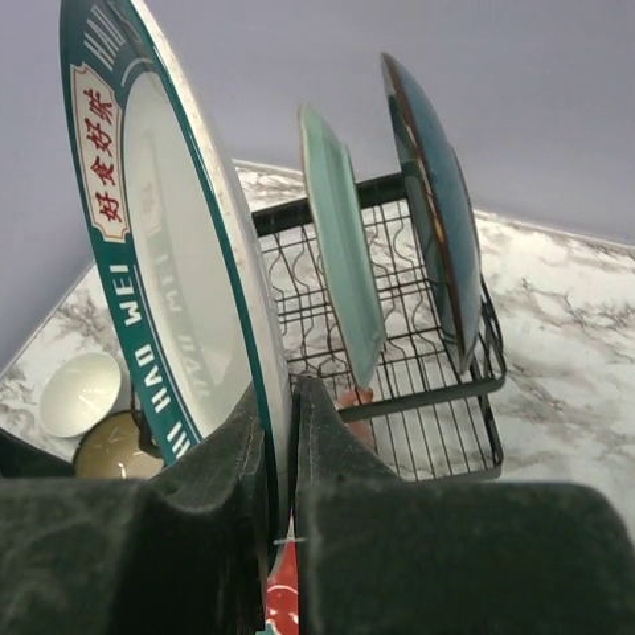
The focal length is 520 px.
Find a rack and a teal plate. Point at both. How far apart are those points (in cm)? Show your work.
Rack: at (443, 437), depth ≈ 57.2 cm
Teal plate: at (328, 172), depth ≈ 28.3 cm
Difference across the image ≈ 24.9 cm
Depth difference = 57.2 - 28.3 = 28.9 cm
Straight-line distance = √(difference across the image² + depth difference²) = √(24.9² + 28.9²) = 38.1 cm
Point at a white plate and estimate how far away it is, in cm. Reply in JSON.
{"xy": [179, 258], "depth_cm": 22.2}
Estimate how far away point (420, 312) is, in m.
0.660
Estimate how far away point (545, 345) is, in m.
0.598
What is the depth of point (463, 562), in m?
0.031
